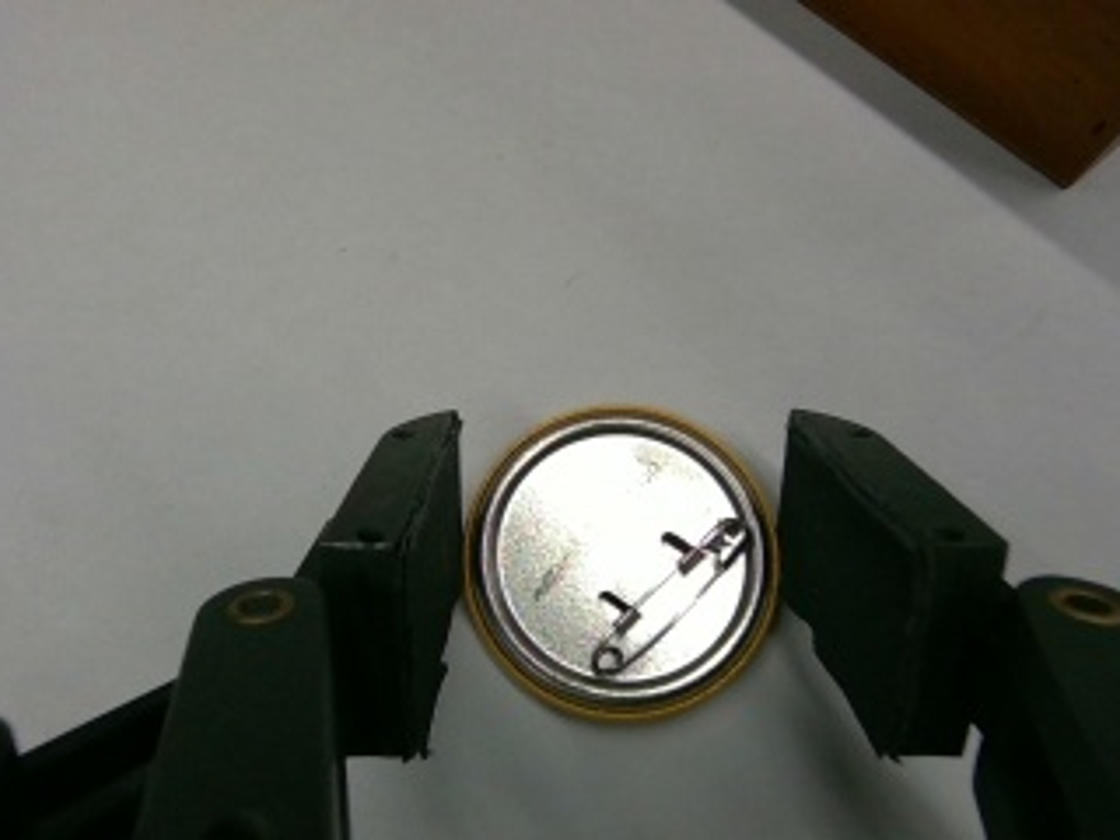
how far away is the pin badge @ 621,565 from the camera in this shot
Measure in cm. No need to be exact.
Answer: 9 centimetres
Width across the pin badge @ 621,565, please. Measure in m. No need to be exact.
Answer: 0.04 metres
